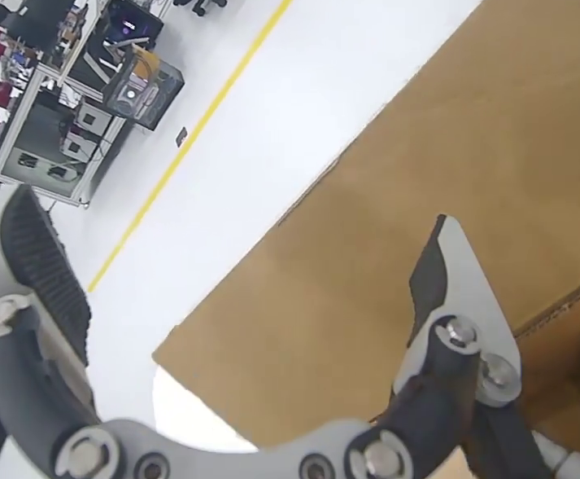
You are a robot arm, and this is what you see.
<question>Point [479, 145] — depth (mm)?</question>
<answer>172 mm, roughly.</answer>
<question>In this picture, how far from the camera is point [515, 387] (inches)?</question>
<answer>Approximately 3.5 in.</answer>
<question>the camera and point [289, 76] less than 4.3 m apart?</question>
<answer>Yes.</answer>
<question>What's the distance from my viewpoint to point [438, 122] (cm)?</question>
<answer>Close to 17.2 cm.</answer>
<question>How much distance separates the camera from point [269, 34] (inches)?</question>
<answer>Roughly 79.3 in.</answer>
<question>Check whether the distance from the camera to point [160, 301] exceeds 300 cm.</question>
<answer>No.</answer>
